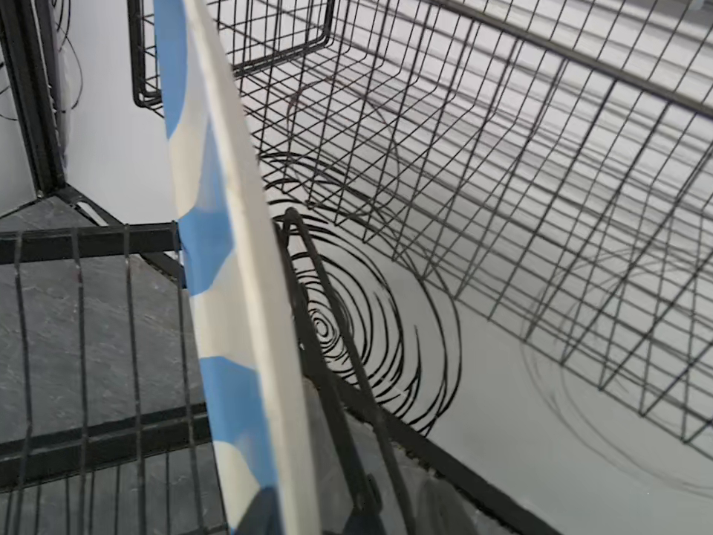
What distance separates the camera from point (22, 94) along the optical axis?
573 millimetres

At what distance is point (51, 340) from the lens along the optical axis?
48.4 centimetres

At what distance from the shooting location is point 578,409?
409mm

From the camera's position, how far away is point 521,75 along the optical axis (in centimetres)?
28.7

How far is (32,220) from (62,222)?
31 millimetres

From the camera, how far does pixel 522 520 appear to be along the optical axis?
466 millimetres

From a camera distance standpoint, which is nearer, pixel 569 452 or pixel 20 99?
pixel 569 452

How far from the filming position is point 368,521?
0.271 feet

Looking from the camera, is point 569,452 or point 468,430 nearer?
point 569,452

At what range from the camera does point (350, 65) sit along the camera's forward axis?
0.338 m

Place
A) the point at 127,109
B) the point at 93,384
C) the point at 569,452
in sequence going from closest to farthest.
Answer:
1. the point at 569,452
2. the point at 93,384
3. the point at 127,109

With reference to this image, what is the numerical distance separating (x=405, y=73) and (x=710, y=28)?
6.70 inches

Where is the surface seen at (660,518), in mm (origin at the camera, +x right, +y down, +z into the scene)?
(238, 182, 410)

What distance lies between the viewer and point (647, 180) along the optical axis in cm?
28.3

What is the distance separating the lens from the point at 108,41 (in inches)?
20.57

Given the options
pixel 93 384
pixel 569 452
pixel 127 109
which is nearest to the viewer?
pixel 569 452

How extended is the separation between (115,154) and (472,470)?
1.718 feet

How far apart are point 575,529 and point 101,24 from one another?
25.88 inches

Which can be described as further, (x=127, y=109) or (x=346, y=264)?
(x=127, y=109)

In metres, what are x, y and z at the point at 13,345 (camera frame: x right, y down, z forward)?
(-0.321, 0.067, 0.471)

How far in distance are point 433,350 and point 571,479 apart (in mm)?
151

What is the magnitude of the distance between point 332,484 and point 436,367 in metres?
0.133

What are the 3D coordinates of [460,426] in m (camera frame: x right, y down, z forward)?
(0.098, 0.138, 0.486)
